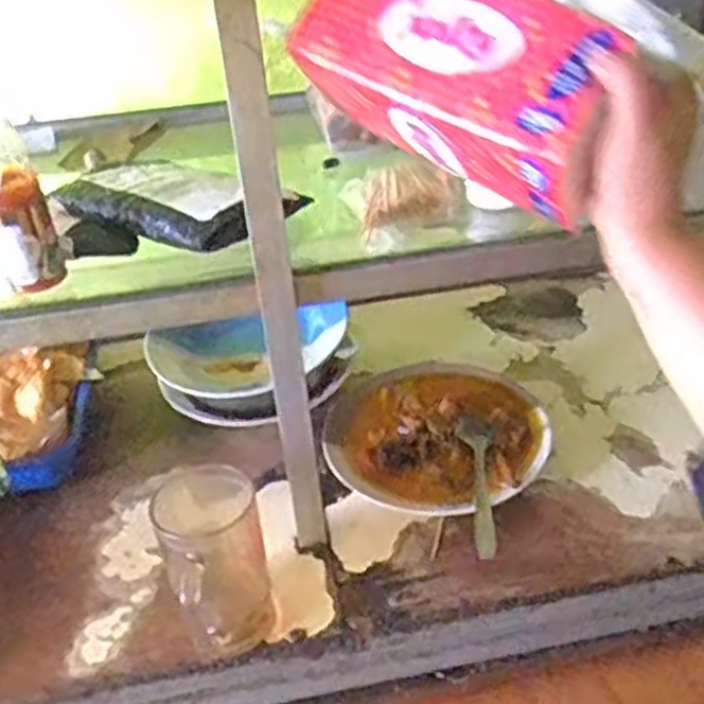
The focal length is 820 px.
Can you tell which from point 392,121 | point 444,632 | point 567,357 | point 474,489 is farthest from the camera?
point 567,357

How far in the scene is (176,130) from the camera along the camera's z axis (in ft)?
2.800

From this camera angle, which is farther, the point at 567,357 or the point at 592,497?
the point at 567,357

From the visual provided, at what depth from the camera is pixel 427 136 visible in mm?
465

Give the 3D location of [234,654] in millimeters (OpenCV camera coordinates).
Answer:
(-86, 223, 616)

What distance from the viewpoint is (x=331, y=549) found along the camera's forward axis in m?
0.691

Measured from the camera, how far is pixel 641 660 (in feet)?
2.046

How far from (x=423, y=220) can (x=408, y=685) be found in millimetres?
357

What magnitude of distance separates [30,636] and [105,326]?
0.862 ft

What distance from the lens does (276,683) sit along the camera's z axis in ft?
2.030

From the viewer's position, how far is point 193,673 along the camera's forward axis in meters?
0.612

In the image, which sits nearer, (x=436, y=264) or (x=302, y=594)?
(x=436, y=264)

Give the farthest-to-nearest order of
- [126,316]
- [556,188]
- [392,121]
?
[126,316]
[392,121]
[556,188]

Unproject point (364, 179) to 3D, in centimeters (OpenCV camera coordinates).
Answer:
(1.0, -14.1, 66.3)

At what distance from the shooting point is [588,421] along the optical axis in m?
0.796

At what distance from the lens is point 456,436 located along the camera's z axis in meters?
0.730

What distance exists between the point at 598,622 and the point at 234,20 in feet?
1.667

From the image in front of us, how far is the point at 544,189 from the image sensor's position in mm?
437

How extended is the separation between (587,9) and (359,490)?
0.424 m

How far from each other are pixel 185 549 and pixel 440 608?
0.208 meters

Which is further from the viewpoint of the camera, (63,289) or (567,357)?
(567,357)

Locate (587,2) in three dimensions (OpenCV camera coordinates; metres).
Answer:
(0.127, -0.188, 0.430)
